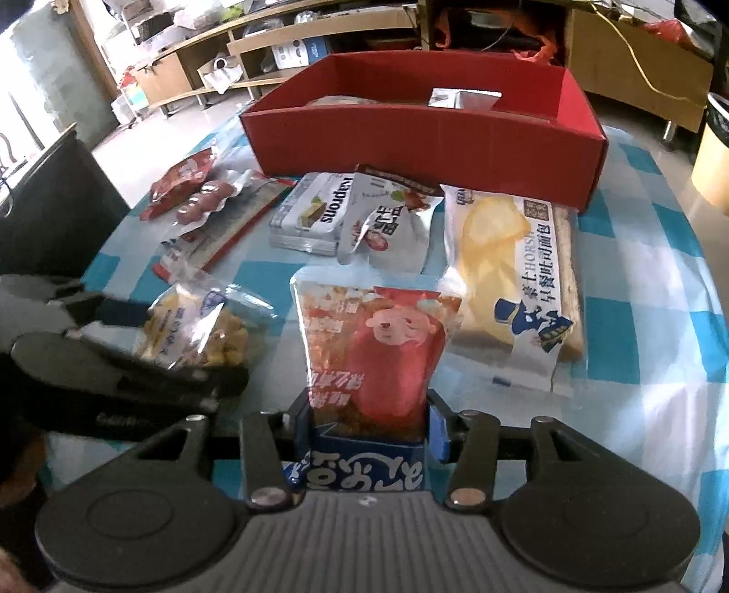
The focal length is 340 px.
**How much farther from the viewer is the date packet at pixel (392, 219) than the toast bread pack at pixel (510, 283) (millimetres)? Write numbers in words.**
Forty-two millimetres.

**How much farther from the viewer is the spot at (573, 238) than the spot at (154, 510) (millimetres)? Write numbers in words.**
One hundred forty-one millimetres.

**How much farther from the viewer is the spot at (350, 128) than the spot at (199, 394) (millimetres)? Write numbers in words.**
Ninety-two millimetres.

